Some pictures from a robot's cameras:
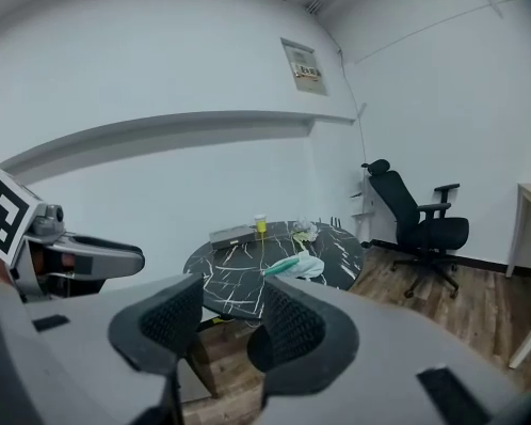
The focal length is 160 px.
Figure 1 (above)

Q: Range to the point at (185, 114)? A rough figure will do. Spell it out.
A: seventy-two centimetres
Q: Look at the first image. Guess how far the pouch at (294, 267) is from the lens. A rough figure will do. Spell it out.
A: forty-six centimetres
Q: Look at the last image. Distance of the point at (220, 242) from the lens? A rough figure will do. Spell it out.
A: eighty-one centimetres
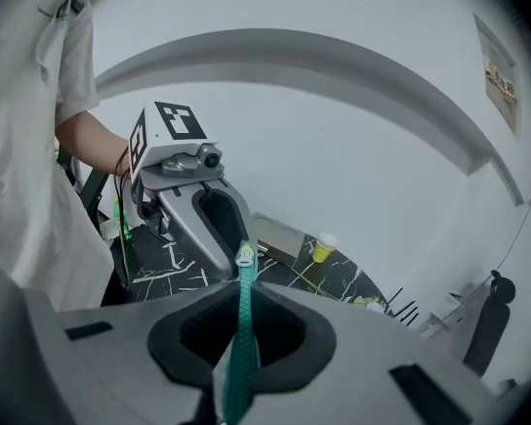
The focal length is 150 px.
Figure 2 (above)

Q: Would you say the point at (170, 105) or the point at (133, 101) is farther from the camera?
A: the point at (133, 101)
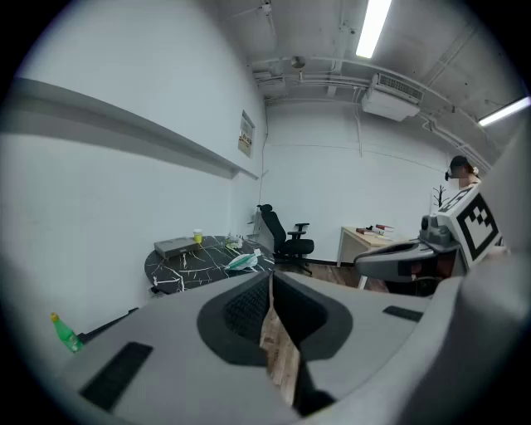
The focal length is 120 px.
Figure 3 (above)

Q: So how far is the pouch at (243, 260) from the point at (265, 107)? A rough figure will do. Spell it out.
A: two hundred seventy-nine centimetres
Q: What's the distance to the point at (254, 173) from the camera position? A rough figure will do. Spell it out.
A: one hundred ninety-five centimetres
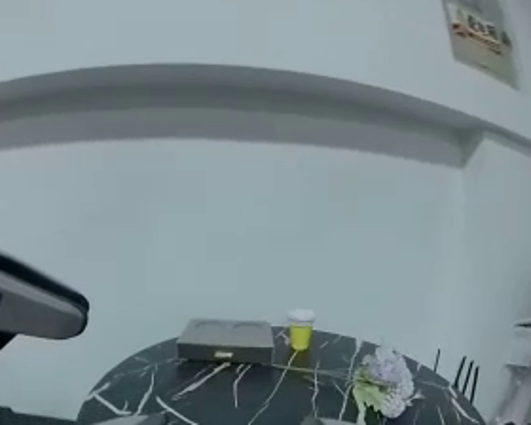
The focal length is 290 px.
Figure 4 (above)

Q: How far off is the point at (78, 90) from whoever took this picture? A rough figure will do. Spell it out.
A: seventy-eight centimetres
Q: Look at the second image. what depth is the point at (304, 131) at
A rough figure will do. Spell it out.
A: fifty-five centimetres
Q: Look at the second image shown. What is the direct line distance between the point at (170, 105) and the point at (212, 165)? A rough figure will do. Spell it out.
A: eight centimetres
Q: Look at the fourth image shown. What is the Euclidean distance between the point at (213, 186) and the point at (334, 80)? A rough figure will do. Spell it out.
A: forty-seven centimetres
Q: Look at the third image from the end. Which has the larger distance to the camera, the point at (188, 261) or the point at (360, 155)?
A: the point at (360, 155)
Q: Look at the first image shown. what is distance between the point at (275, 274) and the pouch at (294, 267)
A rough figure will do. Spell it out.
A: six centimetres
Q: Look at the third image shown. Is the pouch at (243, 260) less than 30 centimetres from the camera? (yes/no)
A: no
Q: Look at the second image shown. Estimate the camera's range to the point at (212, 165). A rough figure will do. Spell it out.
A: fifteen centimetres
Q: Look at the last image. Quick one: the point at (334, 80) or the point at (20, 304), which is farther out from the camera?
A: the point at (334, 80)
